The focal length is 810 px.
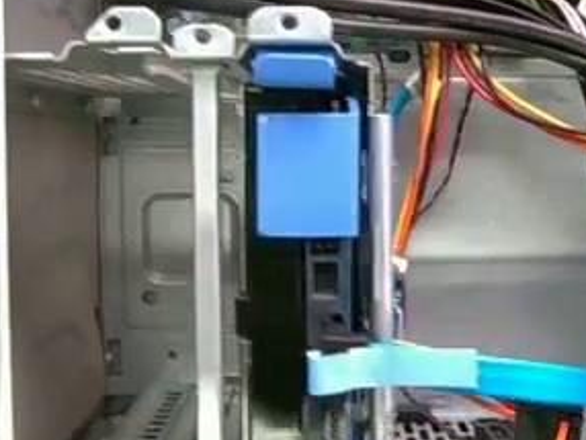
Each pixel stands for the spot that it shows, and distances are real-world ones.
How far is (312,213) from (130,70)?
67mm

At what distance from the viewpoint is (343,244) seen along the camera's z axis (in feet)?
0.578

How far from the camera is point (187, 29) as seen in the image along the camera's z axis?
6.65 inches

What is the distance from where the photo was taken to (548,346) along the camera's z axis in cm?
33.1

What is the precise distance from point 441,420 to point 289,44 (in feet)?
0.663

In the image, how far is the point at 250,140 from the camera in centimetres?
17.3

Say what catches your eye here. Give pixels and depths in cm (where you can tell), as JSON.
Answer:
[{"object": "disk", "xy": [304, 291], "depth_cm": 17.8}, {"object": "blue data cable", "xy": [455, 381]}]

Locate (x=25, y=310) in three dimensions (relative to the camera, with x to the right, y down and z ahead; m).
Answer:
(-0.074, 0.025, 0.237)

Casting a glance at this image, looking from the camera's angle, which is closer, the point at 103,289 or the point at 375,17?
the point at 375,17

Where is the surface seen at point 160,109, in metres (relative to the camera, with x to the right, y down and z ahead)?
(-0.051, -0.044, 0.327)

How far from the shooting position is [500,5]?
24.5 centimetres

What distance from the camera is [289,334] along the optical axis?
178mm

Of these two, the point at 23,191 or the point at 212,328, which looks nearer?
the point at 212,328

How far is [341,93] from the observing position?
18.0cm

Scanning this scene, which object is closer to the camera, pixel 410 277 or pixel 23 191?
pixel 23 191

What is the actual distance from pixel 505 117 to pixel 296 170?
18.0 centimetres

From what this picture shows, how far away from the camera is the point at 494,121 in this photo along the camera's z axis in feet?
1.068
